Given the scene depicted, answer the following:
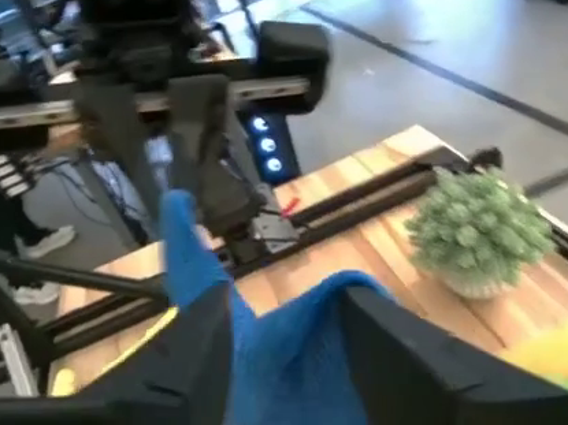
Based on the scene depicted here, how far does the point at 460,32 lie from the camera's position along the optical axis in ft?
10.566

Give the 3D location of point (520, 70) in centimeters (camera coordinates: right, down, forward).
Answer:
(132.3, -79.8, 260.3)

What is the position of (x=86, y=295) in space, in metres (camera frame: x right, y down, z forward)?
(-0.350, 0.148, 0.763)

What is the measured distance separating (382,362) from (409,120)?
2597mm

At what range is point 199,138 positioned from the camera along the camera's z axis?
21.3cm

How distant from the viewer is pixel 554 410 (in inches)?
1.78

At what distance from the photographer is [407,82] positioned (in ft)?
9.483

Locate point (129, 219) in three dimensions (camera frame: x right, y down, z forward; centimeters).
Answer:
(-63.5, 2.8, 178.3)

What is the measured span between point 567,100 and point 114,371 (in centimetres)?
267.6

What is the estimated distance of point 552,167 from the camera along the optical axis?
1938mm

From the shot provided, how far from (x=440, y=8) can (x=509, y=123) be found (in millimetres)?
1851

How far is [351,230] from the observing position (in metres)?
0.726

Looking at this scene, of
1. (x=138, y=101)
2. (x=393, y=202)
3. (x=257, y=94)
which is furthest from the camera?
(x=393, y=202)

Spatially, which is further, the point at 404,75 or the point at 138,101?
the point at 404,75

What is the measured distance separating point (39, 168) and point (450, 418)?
5.859ft

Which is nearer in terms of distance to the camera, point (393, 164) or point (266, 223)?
point (266, 223)

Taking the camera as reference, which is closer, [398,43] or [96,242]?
[96,242]

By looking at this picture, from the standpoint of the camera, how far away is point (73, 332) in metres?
0.699

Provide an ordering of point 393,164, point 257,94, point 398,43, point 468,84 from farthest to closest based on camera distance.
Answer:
point 398,43
point 468,84
point 393,164
point 257,94

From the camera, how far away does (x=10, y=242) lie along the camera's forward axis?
6.480 ft

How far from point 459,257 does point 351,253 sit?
0.681ft

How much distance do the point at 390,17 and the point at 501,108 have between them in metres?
1.862

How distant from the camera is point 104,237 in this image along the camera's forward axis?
2377 millimetres
